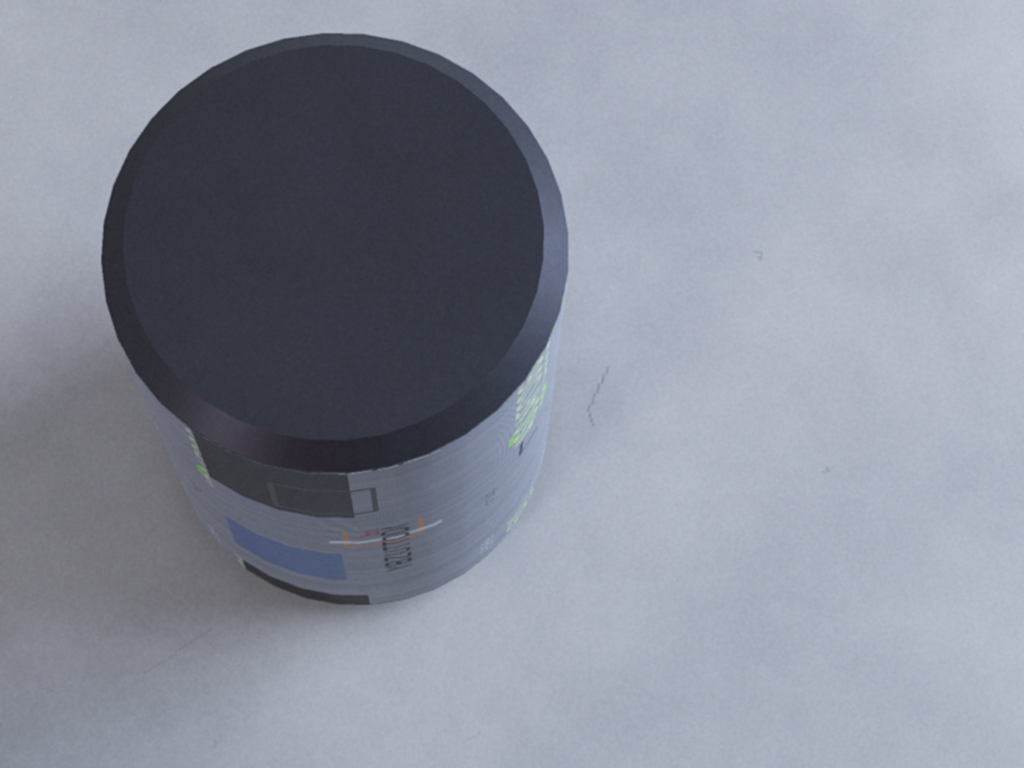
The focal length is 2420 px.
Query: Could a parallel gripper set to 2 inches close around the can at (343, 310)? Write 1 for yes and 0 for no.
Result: 0
